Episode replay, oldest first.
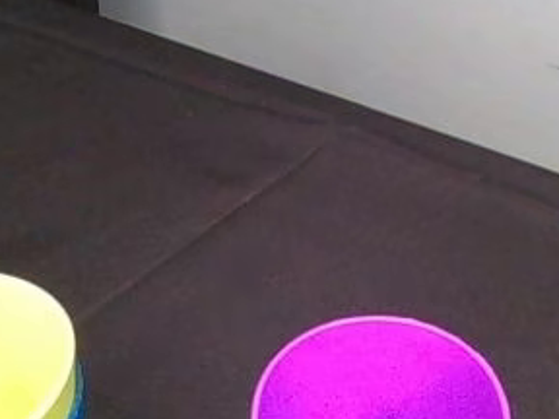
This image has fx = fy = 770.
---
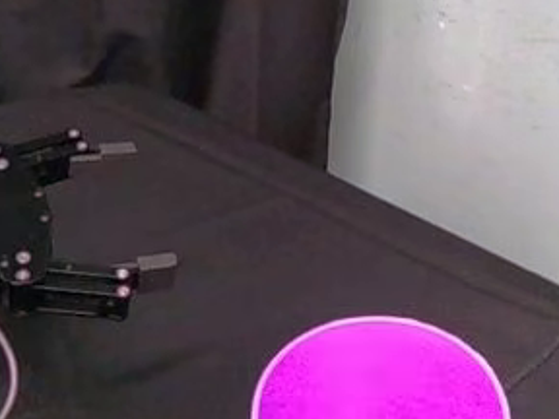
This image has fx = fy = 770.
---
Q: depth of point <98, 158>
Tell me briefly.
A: Point <98, 158> has a depth from the camera of 403 mm.
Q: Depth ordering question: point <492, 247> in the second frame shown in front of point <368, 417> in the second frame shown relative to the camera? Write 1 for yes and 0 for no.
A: 0
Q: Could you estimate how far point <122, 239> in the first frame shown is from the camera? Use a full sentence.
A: Relative to the camera, point <122, 239> in the first frame shown sits at a depth of 361 mm.
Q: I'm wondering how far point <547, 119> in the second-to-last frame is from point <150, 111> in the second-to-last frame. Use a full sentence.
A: Point <150, 111> in the second-to-last frame and point <547, 119> in the second-to-last frame are 389 mm apart.
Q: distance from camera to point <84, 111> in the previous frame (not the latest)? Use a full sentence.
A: Looking through the camera, point <84, 111> in the previous frame (not the latest) is about 466 mm away.
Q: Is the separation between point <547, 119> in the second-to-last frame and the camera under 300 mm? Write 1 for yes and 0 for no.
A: 0
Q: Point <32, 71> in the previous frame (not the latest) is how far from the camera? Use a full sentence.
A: The distance from the camera to point <32, 71> in the previous frame (not the latest) is 510 mm.
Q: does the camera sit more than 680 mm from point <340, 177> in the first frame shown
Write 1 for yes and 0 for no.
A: 0
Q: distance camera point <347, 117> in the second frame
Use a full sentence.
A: Measured from the camera, point <347, 117> in the second frame is 1032 mm away.
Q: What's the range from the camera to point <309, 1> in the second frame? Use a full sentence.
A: As far as I can tell, point <309, 1> in the second frame is 841 mm from the camera.
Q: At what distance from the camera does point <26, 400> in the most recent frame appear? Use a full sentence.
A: Seen from the camera, point <26, 400> in the most recent frame lies at a depth of 421 mm.
